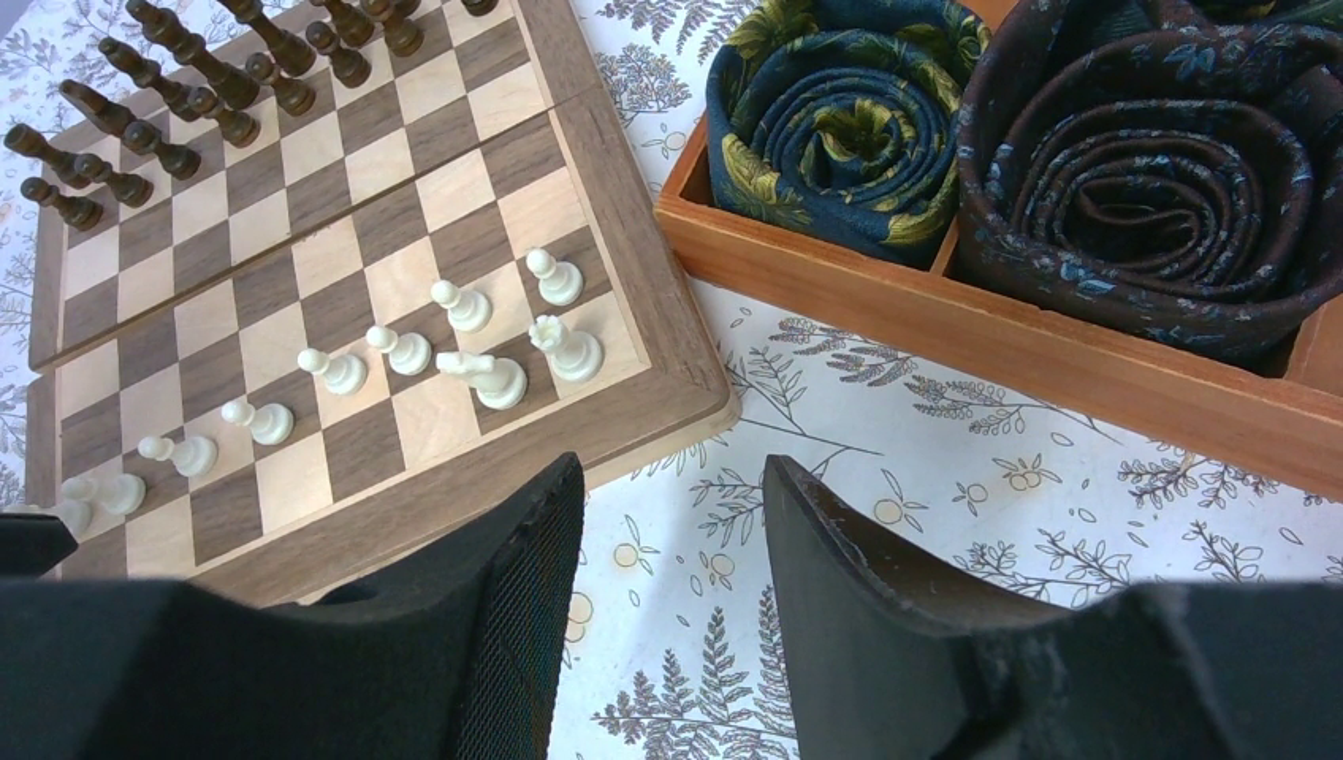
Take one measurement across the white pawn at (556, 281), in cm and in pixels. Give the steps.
True size ≈ 1.9 cm
Opposite edges: (528, 266), (579, 293)
Size in the image = √((579 - 528)² + (293 - 266)²) = 58 px
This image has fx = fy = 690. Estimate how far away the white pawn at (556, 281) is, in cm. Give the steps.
Distance = focal length · true size / size in the image = 690 · 1.9 / 58 = 22.6 cm
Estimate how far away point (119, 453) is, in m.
0.277
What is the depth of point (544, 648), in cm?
10.5
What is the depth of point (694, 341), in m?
0.226
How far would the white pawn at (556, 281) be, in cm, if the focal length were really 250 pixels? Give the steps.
Distance = focal length · true size / size in the image = 250 · 1.9 / 58 = 8.2 cm
